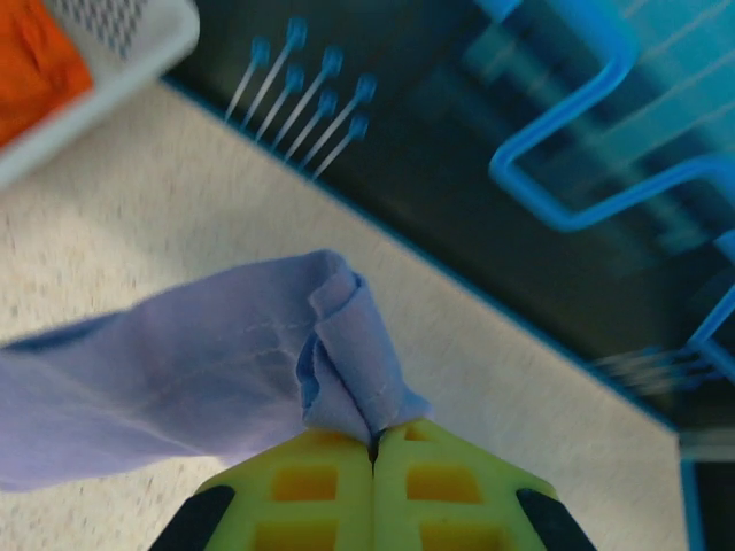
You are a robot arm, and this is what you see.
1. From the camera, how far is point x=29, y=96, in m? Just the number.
0.322
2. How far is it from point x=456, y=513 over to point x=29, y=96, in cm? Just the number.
40.3
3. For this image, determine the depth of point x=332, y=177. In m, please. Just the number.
0.500
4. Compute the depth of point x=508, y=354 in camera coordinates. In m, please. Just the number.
0.576
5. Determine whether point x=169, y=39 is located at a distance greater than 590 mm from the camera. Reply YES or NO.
NO.
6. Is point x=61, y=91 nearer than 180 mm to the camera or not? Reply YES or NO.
NO.
